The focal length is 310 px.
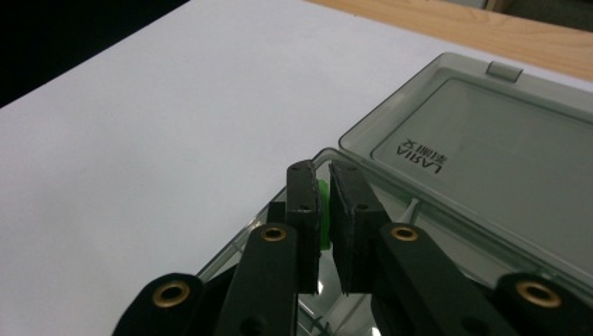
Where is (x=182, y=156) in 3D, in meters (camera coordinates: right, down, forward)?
(-0.082, -0.008, 0.221)

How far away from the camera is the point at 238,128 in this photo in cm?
22.9

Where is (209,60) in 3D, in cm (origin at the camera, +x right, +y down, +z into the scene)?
(-8.3, -10.1, 28.8)

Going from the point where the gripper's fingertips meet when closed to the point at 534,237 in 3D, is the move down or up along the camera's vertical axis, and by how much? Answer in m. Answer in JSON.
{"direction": "down", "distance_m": 0.027}

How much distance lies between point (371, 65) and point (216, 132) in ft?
0.442

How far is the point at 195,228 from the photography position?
0.183m

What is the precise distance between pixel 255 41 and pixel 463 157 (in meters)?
0.216

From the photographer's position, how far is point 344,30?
0.281 metres

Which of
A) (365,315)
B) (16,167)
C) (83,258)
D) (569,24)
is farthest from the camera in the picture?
(569,24)

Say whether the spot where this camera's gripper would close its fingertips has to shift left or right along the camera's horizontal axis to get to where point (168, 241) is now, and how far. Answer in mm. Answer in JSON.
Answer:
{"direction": "left", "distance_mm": 85}

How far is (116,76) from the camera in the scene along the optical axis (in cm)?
29.9

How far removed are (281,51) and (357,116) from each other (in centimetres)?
11.0

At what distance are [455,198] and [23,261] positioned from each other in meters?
0.259

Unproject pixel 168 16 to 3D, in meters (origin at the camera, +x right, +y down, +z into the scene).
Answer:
(-0.152, -0.180, 0.360)

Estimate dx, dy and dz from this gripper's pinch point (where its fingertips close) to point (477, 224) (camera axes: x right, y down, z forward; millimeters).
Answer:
(64, 16, 8)

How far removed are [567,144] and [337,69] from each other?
158mm

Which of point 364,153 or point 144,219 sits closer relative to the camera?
point 364,153

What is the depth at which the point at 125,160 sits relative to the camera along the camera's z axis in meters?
0.228

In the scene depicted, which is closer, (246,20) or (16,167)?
(16,167)

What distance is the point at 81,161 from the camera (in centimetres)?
23.4

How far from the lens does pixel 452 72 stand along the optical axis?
0.699ft

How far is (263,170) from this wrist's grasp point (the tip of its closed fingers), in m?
0.094

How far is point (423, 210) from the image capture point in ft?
0.428

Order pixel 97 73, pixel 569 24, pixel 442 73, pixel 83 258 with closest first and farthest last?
pixel 83 258, pixel 442 73, pixel 97 73, pixel 569 24

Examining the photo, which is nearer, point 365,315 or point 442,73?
point 365,315

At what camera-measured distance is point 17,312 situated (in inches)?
6.69

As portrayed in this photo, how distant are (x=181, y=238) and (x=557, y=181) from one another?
8.34 inches
